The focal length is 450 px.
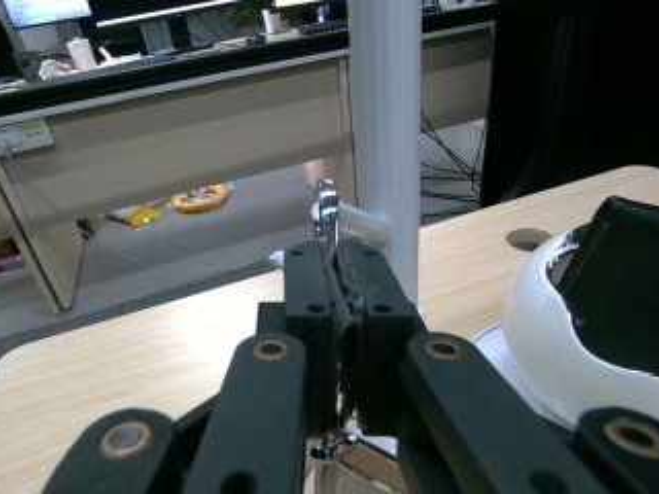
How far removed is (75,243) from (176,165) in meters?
0.732

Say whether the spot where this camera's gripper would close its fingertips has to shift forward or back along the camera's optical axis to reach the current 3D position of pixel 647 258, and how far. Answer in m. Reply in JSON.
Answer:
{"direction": "forward", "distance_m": 0.117}

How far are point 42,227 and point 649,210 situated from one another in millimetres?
1620

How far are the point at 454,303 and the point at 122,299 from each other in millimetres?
1481

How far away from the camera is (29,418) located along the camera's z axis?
329 millimetres

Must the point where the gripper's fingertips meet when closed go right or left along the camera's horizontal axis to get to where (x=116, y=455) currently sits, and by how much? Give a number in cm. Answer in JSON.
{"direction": "left", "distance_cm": 2.6}

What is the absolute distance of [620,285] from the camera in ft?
0.789

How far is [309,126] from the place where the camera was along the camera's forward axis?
161.4 cm

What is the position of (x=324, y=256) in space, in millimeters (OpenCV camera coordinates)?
(-2, 2, 118)

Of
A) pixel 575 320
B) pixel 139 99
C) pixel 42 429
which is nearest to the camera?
pixel 575 320

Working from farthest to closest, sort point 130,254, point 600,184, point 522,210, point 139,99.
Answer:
point 130,254 > point 139,99 > point 600,184 > point 522,210

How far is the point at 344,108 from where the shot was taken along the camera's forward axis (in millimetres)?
1633

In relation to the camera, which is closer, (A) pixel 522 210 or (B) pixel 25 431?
(B) pixel 25 431

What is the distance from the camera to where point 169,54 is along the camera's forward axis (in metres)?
1.502

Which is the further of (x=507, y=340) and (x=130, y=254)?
(x=130, y=254)

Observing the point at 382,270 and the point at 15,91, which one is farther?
the point at 15,91

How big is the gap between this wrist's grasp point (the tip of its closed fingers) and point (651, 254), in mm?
195

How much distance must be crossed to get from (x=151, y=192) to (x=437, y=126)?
1.131m

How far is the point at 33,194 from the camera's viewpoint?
1.350 meters

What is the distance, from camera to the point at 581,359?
0.227m

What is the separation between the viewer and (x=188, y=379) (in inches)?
13.86

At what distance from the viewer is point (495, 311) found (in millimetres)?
396

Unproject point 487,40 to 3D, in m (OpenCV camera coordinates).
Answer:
(0.587, -0.776, 1.717)

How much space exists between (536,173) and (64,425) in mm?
1472

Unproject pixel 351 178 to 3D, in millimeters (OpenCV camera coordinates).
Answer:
(80, -264, 1725)

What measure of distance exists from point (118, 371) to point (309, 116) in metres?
1.362

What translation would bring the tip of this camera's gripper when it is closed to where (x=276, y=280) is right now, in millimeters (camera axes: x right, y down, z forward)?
(-56, 28, 349)
